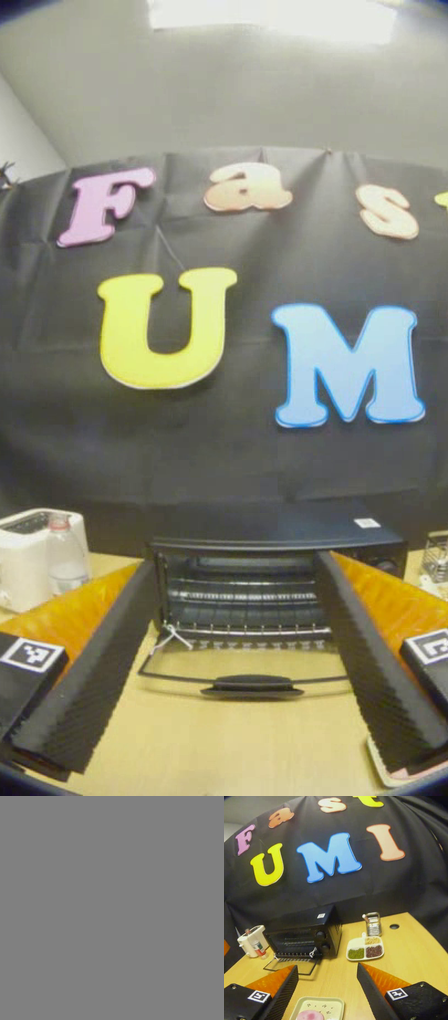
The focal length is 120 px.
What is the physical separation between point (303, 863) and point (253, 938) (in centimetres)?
60.0

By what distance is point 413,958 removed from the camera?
1.215ft

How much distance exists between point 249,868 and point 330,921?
0.758m

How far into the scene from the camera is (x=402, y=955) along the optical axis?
408 mm

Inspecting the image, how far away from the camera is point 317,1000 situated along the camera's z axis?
26.6 cm

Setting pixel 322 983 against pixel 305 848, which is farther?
pixel 305 848

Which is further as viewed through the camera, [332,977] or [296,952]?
[296,952]

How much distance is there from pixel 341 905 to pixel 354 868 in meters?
0.251

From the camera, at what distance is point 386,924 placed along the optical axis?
0.664 metres

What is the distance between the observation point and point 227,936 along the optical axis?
2.122 ft

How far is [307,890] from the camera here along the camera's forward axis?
694 mm

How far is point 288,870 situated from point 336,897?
0.356 metres

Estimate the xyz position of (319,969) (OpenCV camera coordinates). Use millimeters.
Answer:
(-66, 293, 435)

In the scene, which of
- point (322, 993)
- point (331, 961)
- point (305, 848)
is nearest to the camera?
point (322, 993)

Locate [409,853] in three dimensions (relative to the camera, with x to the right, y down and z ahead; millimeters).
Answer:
(444, -377, 545)

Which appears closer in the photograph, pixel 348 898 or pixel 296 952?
pixel 296 952

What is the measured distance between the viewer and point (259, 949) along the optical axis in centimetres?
56.9

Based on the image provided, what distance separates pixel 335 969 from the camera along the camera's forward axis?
420 mm

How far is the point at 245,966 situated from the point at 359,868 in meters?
0.972

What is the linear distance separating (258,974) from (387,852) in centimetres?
103.8

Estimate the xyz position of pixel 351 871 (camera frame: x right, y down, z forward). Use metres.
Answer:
(0.091, -0.232, 0.632)

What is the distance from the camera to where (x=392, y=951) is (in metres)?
0.451

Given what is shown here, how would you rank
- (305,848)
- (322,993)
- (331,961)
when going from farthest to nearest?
(305,848) > (331,961) > (322,993)
